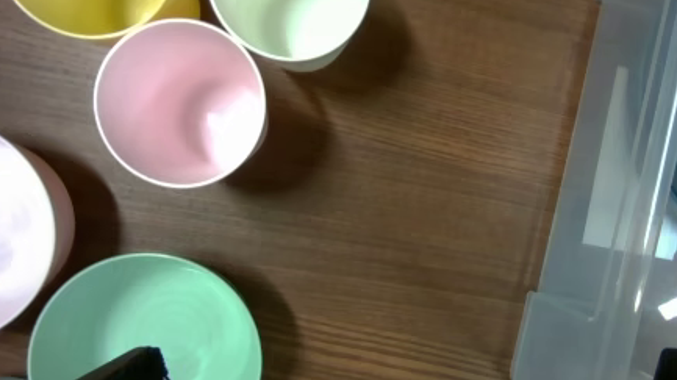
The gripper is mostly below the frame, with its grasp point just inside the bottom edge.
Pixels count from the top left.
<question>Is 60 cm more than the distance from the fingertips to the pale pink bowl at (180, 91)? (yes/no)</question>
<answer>Yes.</answer>
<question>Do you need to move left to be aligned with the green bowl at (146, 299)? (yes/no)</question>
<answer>Yes.</answer>
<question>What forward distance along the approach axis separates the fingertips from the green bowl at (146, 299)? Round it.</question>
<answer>0.18 m more.</answer>
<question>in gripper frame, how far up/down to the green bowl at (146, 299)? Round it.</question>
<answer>Shift 0.12 m down.</answer>
